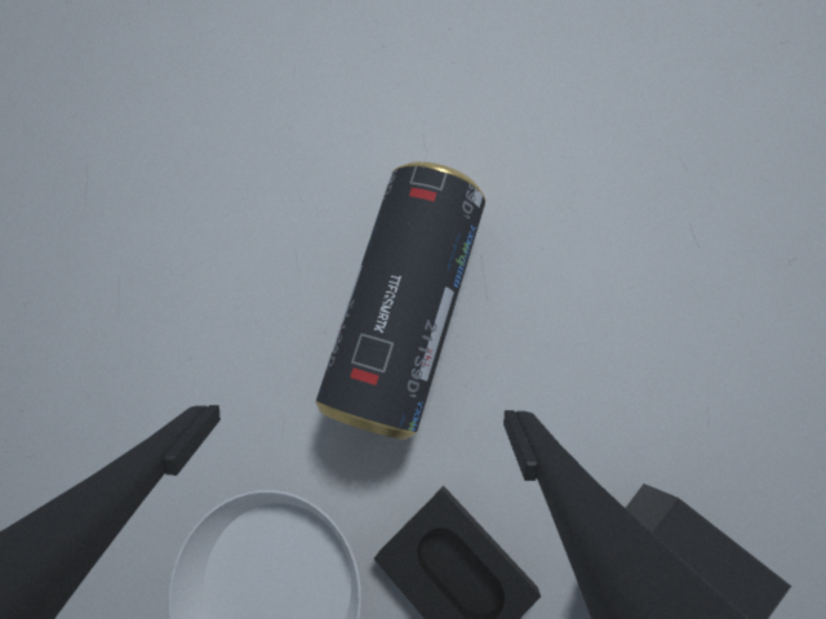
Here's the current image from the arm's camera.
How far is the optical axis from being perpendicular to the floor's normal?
76°

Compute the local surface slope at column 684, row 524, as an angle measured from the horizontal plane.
0°

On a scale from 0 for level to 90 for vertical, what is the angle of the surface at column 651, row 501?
90°

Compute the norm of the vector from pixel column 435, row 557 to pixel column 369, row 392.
10 centimetres

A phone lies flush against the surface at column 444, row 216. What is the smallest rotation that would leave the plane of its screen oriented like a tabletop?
27°

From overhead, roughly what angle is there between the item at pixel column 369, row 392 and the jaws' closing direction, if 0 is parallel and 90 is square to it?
74°

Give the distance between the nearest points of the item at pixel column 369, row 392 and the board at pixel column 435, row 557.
3 centimetres

